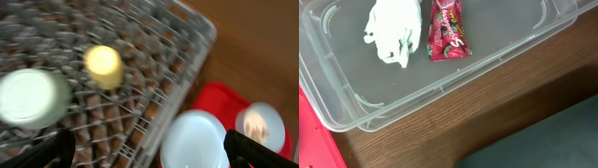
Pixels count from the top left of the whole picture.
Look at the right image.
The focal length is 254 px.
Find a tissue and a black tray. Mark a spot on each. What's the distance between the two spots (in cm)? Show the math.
Tissue: at (394, 19), depth ≈ 30.0 cm
Black tray: at (581, 162), depth ≈ 31.5 cm
Offset in the image plane ≈ 29.0 cm
Depth offset = 31.5 - 30.0 = 1.5 cm
Distance = √(offset in the image plane² + depth offset²) = √(29.0² + 1.5²) = 29.0 cm
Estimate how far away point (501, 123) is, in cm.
32.2
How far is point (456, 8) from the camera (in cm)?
31.2
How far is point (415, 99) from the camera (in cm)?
32.7
